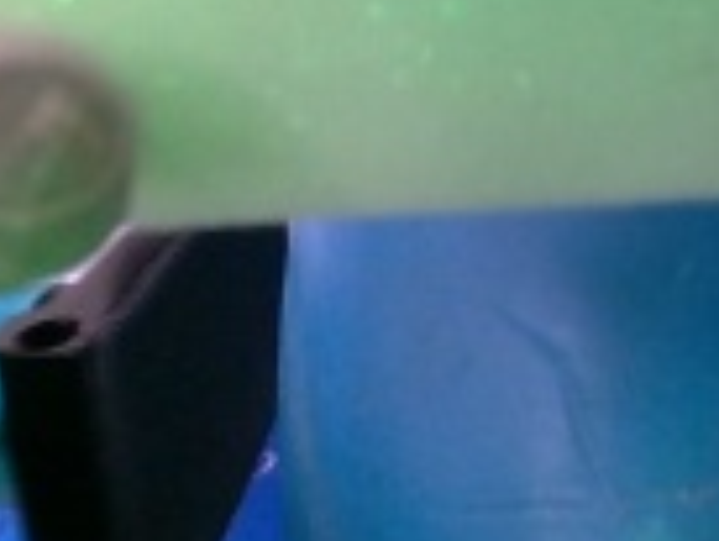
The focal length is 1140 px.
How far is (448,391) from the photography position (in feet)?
0.21

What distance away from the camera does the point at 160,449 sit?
0.278 ft

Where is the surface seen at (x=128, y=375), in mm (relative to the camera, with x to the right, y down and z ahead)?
(-15, 7, 79)

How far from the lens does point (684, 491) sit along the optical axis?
2.37 inches

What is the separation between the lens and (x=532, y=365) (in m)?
0.06

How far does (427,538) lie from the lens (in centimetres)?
6.6

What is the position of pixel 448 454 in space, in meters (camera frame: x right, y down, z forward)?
(0.005, 0.010, 0.065)

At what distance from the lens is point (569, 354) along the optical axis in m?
0.06

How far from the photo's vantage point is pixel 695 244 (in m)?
0.06

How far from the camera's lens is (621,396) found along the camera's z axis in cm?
6.1

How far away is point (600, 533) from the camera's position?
2.41 inches
